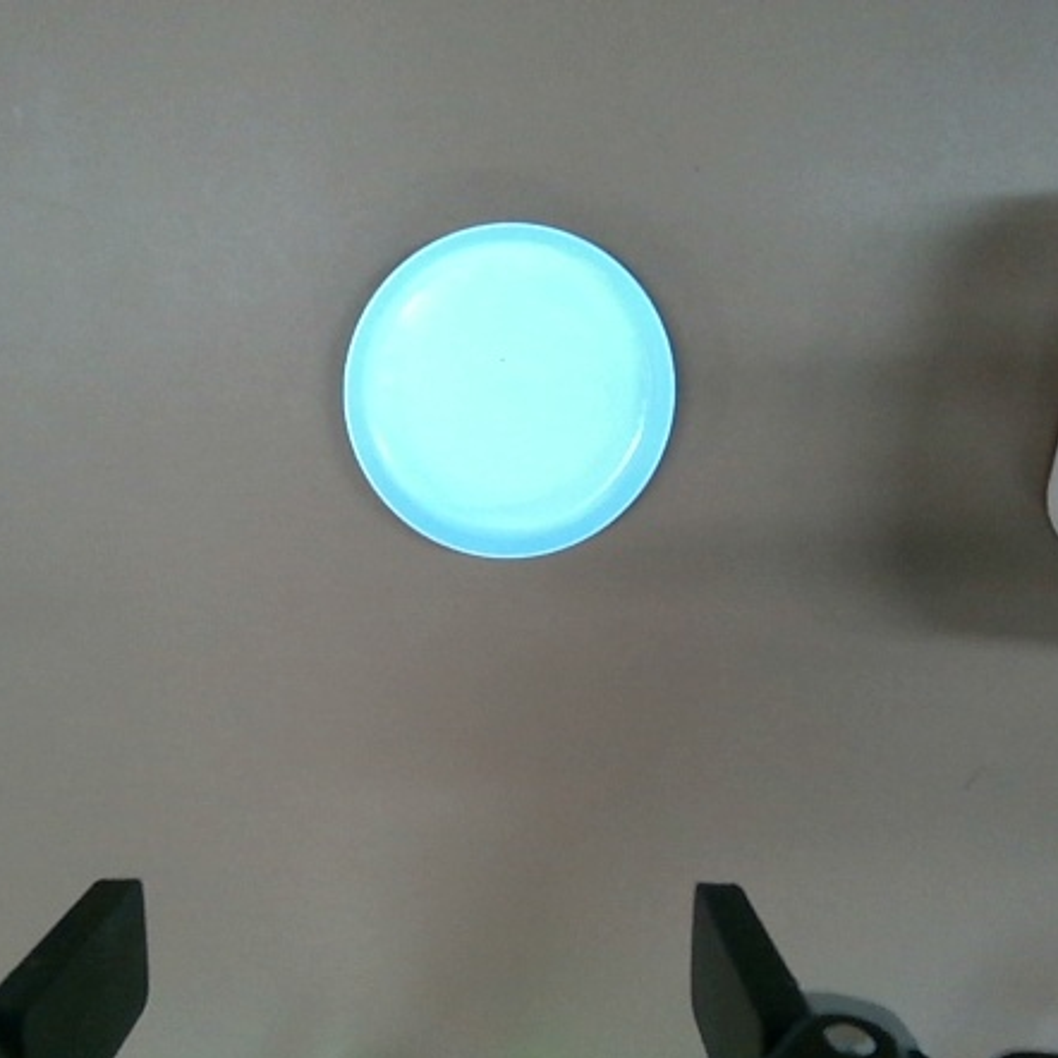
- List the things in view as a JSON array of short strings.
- ["light blue plate", "grey-brown surface", "two dark gripper fingers", "partly visible white object at the right edge"]
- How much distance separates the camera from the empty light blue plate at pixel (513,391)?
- 53.4 centimeters
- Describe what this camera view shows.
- A round, light blue plate with nothing on it rests on a plain grey-brown surface. Two dark gripper fingers show at the bottom corners, and a soft shadow falls on the right side. A small part of something white is just visible at the right edge.
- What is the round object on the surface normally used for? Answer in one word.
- Eating
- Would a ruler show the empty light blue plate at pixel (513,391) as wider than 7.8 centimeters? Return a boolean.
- true
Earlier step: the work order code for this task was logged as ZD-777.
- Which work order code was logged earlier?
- The work order code logged earlier was ZD-777.
